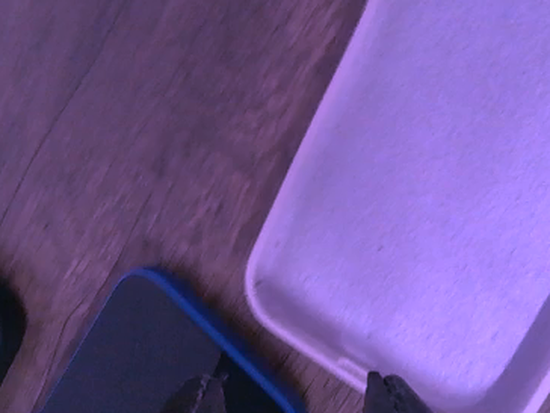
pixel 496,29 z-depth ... 13 cm
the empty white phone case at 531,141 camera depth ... 13 cm
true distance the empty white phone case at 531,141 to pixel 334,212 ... 5 cm
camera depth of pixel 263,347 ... 17 cm
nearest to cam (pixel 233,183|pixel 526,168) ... pixel 526,168
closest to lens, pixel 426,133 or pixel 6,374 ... pixel 426,133
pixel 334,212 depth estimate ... 15 cm
